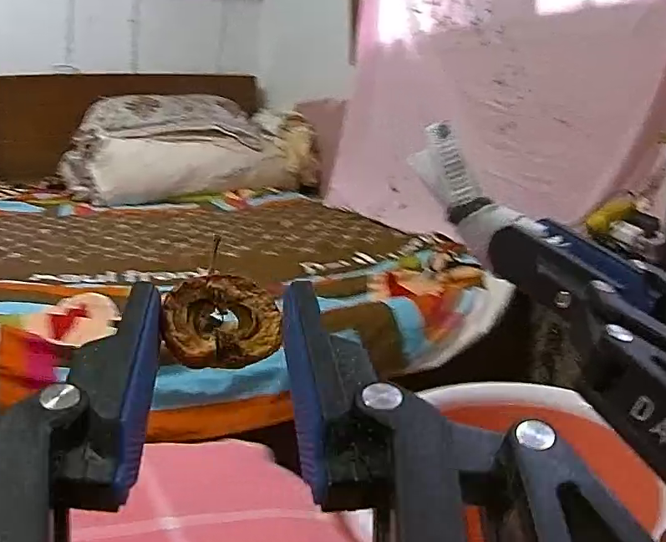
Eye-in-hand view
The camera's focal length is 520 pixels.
The distance of the surface at 99,406 from the surface at 50,173 is about 234 centimeters.
The distance of the surface at 363,244 from the surface at 379,322 is about 60 centimeters.
The distance of the surface at 344,48 from the surface at 79,429 is about 204 centimeters.
In camera coordinates, the surface at 344,48 has a depth of 191 centimeters.
Out of the surface at 379,322 and the surface at 50,173, closest to the camera is the surface at 379,322.
The z-distance from the camera to the surface at 99,406 is 8 centimeters.
